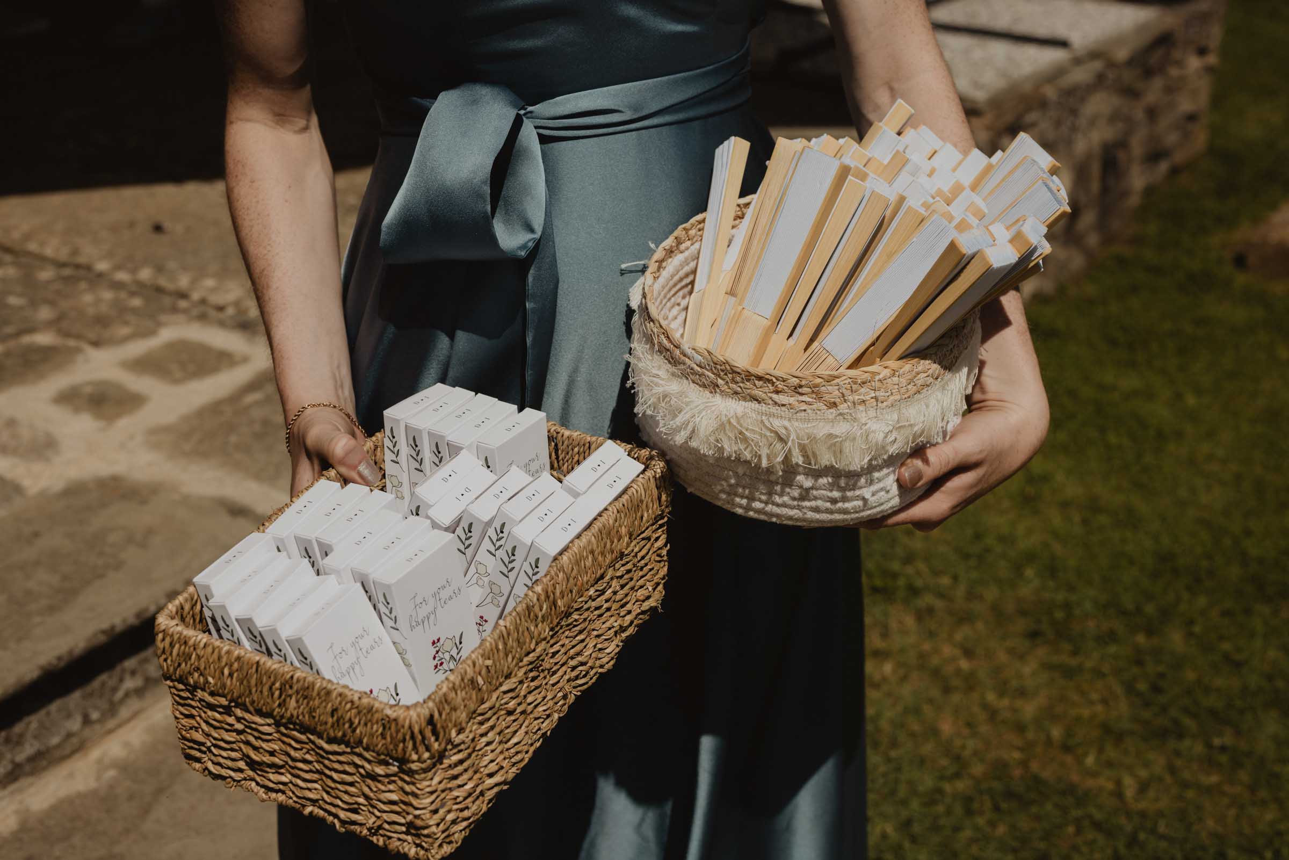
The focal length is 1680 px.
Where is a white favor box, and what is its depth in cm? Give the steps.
Location: (427, 607)
Endpoints: (422, 540), (429, 693)
Size in pixels = sqrt((429 - 422)^2 + (693 - 540)^2) = 153 px
Physical size ≈ 10.4 cm
Depth = focal length * physical size / size in pixels = 1680 * 10.4 / 153 = 114.2 cm
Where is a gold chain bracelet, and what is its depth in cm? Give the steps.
Location: (312, 406)
Endpoints: (287, 426), (351, 414)
Size in pixels = sqrt((351 - 287)^2 + (426 - 414)^2) = 65 px
Physical size ≈ 5.3 cm
Depth = focal length * physical size / size in pixels = 1680 * 5.3 / 65 = 137.0 cm
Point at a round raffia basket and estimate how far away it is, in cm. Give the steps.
Location: (785, 411)
Endpoints: (630, 365), (942, 440)
Size in pixels = sqrt((942 - 630)^2 + (440 - 365)^2) = 321 px
Physical size ≈ 22.1 cm
Depth = focal length * physical size / size in pixels = 1680 * 22.1 / 321 = 115.7 cm
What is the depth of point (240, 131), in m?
1.401
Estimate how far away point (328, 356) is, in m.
1.409
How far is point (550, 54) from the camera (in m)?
1.332
